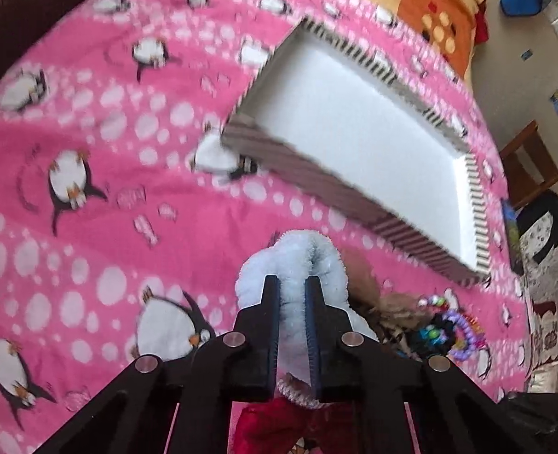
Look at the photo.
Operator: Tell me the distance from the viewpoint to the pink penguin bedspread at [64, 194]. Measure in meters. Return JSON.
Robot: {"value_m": 0.146}
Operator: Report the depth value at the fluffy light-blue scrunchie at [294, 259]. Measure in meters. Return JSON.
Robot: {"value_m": 0.128}
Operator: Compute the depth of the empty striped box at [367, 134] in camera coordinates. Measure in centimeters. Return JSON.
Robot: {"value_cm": 29.9}
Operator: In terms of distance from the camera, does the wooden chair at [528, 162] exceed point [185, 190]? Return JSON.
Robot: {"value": true}
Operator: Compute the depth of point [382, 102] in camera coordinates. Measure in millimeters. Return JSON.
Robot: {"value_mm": 341}
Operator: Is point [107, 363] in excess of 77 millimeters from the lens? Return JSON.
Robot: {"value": true}
